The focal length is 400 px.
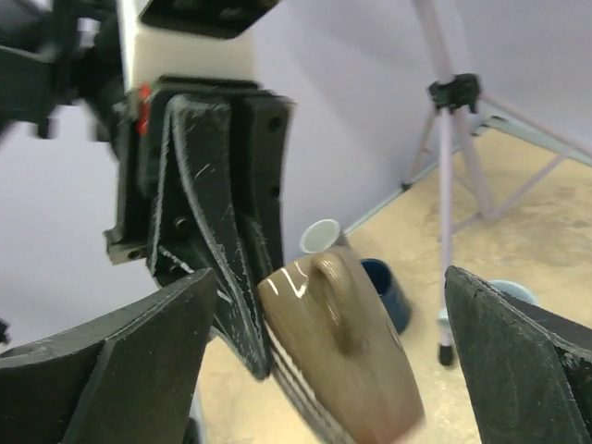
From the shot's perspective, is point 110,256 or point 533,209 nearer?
point 110,256

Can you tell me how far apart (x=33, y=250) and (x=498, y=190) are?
0.725 metres

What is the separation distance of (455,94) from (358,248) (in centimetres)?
33.2

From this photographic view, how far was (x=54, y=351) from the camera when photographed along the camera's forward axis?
7.6cm

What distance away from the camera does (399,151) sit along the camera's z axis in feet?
2.488

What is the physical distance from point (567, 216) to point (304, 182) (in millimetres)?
417

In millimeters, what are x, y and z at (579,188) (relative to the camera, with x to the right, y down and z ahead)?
(410, -49, 544)

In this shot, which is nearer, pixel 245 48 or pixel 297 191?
pixel 245 48

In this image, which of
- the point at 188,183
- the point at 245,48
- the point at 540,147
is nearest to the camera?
the point at 188,183

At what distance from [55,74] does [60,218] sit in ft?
1.561

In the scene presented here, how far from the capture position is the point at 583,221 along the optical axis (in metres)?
0.507

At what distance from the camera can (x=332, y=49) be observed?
0.633 metres

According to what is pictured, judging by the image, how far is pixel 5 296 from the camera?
65.4cm

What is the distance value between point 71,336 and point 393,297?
1.503 ft

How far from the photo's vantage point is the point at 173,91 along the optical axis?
16.1 centimetres

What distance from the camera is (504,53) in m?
0.628

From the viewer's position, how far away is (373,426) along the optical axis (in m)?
0.154

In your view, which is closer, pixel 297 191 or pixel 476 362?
pixel 476 362

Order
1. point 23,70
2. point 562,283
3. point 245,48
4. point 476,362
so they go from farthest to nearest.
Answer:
point 562,283, point 23,70, point 245,48, point 476,362

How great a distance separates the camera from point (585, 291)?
17.59 inches

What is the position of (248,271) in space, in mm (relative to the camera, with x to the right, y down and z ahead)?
(-20, 21, 176)

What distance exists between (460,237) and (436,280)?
0.084 meters

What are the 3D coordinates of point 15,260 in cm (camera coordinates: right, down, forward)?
(-41.8, 5.8, 63.3)
